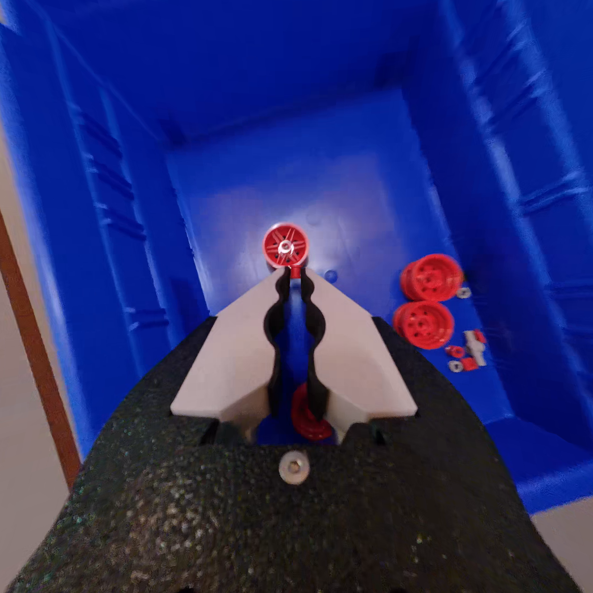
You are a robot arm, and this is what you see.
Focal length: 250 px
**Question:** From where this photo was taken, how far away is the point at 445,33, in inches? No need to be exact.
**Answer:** 6 in

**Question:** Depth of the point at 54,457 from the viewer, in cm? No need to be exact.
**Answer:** 17 cm

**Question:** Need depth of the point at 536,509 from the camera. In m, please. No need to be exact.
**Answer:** 0.12 m

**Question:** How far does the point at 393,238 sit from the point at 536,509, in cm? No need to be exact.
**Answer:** 17 cm

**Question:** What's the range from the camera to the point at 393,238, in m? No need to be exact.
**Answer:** 0.18 m

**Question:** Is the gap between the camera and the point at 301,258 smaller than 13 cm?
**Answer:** nope

